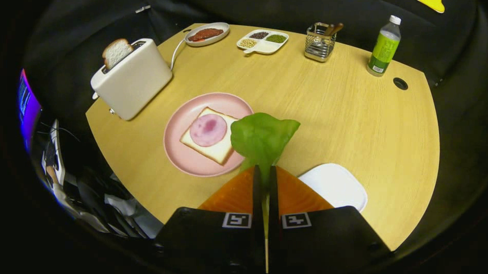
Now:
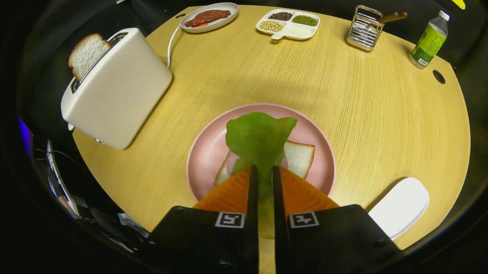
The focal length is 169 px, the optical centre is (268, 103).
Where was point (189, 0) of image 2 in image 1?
[194, 17]
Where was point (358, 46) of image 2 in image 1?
[313, 58]
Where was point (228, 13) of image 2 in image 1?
[221, 32]
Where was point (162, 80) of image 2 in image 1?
[165, 77]
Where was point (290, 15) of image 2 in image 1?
[266, 34]
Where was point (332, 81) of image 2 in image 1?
[278, 83]
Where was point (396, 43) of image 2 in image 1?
[357, 54]
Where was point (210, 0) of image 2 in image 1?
[211, 18]
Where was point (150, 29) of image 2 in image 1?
[162, 39]
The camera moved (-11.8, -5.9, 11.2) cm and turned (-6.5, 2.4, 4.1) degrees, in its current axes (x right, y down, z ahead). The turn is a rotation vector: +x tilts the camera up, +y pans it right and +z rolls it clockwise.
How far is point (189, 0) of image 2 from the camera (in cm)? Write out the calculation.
Match in image 1: (194, 17)
Lens distortion: too large to triangulate
Estimated depth ~ 60.4 cm
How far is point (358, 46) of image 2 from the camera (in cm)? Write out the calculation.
Match in image 1: (313, 58)
Lens distortion: too large to triangulate
Estimated depth ~ 35.1 cm
